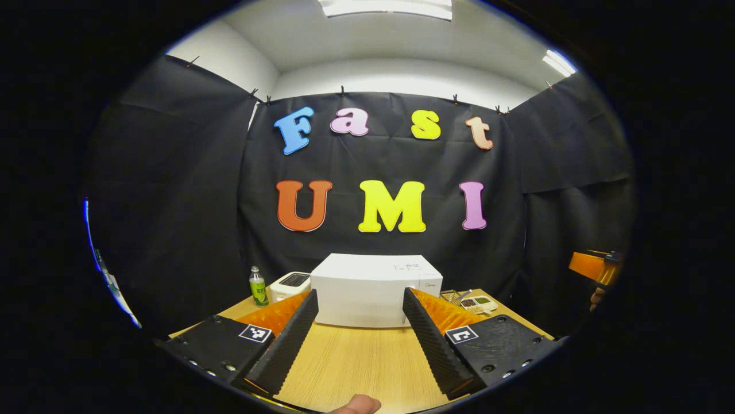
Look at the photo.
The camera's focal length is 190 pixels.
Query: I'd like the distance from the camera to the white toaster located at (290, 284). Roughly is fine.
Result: 53 centimetres.
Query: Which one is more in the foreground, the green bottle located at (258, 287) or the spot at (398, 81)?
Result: The green bottle located at (258, 287).
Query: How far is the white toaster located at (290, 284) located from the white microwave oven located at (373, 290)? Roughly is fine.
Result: 28 centimetres.
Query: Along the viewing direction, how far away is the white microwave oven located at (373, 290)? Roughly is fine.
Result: 46 centimetres.
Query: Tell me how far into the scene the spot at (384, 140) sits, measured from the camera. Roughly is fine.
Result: 92 centimetres.
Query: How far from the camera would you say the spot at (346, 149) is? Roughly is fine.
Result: 92 centimetres.
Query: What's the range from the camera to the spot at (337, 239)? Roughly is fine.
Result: 86 centimetres.
